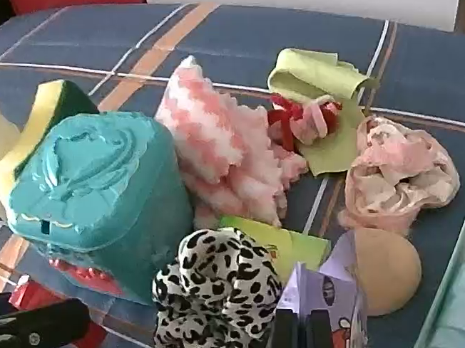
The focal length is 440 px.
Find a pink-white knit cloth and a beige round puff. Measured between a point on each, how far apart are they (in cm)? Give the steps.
Pink-white knit cloth: at (217, 146), depth ≈ 24.0 cm
Beige round puff: at (385, 272), depth ≈ 22.8 cm
Offset across the image ≈ 11.4 cm
Depth offset = 24.0 - 22.8 = 1.2 cm
Straight-line distance = sqrt(offset across the image^2 + depth offset^2) = sqrt(11.4^2 + 1.2^2) = 11.5 cm
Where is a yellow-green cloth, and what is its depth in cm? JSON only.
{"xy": [324, 88], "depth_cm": 29.7}
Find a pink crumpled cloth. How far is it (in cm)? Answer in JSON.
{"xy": [399, 168], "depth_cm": 24.2}
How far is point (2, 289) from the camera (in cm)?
25.1
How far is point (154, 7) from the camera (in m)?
0.47
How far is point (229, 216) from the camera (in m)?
0.24
